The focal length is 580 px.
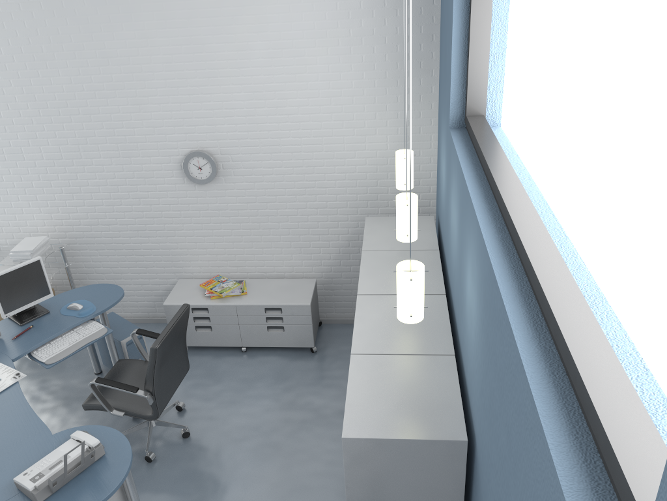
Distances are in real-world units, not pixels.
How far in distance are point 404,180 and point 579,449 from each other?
2.84 meters

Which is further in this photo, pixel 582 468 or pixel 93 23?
pixel 93 23

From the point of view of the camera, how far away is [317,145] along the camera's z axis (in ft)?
14.8

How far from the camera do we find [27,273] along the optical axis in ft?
13.3

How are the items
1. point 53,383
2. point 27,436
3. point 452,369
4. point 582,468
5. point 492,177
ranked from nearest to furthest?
1. point 582,468
2. point 492,177
3. point 452,369
4. point 27,436
5. point 53,383

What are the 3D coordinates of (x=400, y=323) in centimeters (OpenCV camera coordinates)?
(36, 40, 316)

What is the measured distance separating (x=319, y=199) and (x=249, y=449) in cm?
198

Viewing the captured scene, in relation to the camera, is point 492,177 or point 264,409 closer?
point 492,177

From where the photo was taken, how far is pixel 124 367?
4.09 m

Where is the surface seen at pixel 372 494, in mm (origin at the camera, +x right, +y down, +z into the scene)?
(172, 1082, 2569)

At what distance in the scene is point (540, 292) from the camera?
163 centimetres

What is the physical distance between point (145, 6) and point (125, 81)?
58 centimetres

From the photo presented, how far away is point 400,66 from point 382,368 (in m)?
2.36

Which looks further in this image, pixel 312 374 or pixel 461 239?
pixel 312 374

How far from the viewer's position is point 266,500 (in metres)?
3.55

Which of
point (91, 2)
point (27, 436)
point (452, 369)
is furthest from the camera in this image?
point (91, 2)

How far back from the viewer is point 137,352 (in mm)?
4549

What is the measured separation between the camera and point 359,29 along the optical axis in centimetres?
409

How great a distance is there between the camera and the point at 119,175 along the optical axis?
4782 mm

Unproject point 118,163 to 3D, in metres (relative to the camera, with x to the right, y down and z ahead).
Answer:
(-1.76, -0.71, 4.73)

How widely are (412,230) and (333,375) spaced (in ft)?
5.94

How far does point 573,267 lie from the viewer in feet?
6.18

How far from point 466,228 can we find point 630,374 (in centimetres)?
131
